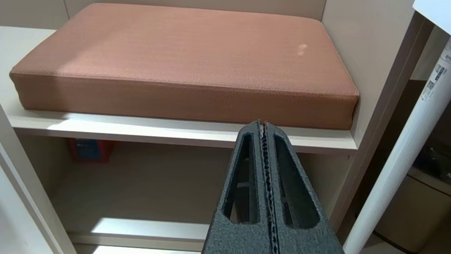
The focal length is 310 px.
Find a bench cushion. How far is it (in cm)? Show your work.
Position in the image: (187, 57)
Opposite edges: (28, 53), (348, 74)
Span in the image = √((348 − 28)² + (74 − 53)²) = 321 px
Actual span ≈ 67.0 cm
Distance = focal length × actual span ÷ span in the image = 310 × 67.0 ÷ 321 = 64.7 cm
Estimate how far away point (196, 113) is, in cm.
62.3
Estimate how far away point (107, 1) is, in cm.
90.7
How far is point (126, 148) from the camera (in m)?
1.070
